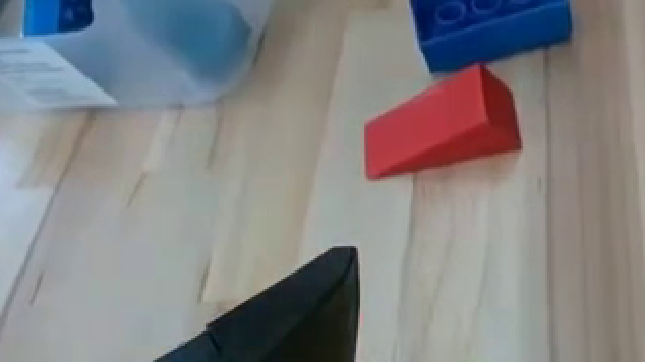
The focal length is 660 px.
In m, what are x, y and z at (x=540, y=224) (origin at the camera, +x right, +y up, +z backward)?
(0.080, -0.016, -0.233)

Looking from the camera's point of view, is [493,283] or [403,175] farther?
[403,175]

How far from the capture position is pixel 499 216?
0.792ft

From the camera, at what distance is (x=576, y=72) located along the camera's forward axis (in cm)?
26.0

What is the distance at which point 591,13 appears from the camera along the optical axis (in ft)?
0.895

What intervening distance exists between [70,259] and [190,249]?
5.7 centimetres

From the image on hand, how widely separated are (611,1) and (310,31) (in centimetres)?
14.4

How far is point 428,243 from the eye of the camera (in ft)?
0.812

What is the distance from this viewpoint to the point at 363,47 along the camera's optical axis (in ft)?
1.023

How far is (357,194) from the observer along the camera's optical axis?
0.271 meters

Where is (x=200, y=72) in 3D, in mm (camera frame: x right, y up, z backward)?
(-54, 50, -314)

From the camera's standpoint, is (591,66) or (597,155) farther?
(591,66)

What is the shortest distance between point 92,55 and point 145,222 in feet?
0.248

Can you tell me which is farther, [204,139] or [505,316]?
[204,139]

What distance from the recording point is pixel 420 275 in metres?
0.242

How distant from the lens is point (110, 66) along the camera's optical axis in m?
0.311

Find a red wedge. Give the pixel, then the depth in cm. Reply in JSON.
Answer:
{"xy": [444, 125], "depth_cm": 25.1}

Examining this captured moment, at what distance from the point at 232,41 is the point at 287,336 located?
257 mm
